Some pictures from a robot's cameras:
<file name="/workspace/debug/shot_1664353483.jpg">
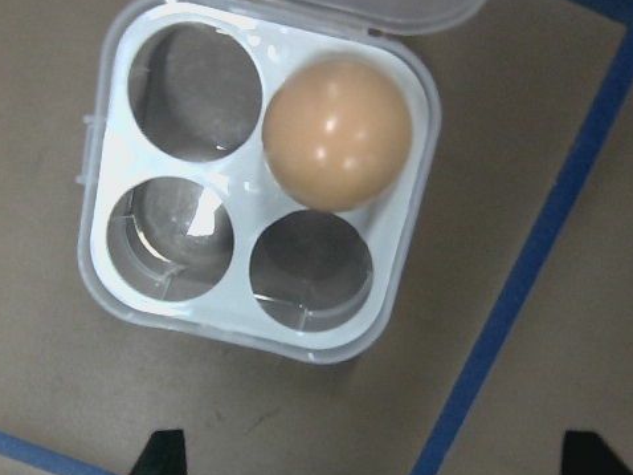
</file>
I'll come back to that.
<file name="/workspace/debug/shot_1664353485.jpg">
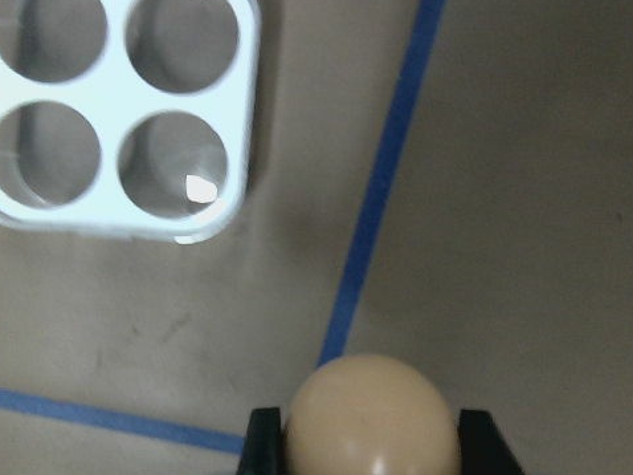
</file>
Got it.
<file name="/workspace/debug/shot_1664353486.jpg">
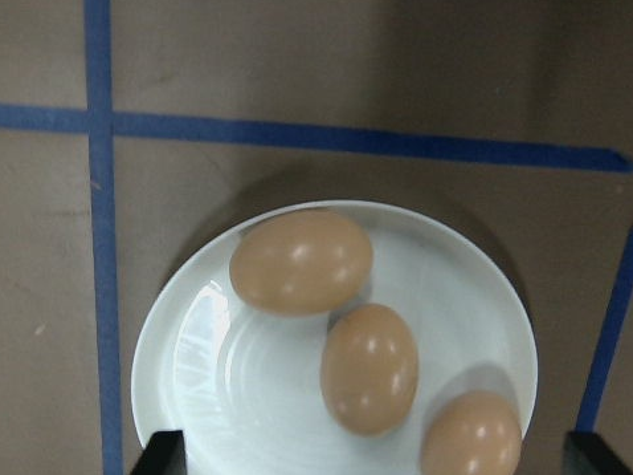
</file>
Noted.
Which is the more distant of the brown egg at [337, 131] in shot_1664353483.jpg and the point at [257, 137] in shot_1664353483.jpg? The point at [257, 137] in shot_1664353483.jpg.
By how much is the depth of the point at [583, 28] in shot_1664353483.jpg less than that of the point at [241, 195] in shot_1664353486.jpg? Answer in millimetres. 53 mm.
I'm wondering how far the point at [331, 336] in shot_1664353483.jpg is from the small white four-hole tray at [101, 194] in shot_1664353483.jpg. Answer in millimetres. 89 mm.
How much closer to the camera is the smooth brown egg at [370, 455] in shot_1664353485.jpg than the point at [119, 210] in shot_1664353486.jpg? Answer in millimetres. 138 mm.
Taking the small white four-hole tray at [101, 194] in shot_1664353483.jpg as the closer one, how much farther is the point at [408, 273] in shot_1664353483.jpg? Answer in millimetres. 36 mm.
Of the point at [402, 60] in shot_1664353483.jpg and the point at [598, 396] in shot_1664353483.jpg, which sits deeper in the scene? The point at [598, 396] in shot_1664353483.jpg.
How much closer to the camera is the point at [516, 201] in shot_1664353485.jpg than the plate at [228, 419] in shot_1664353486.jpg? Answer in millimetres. 40 mm.
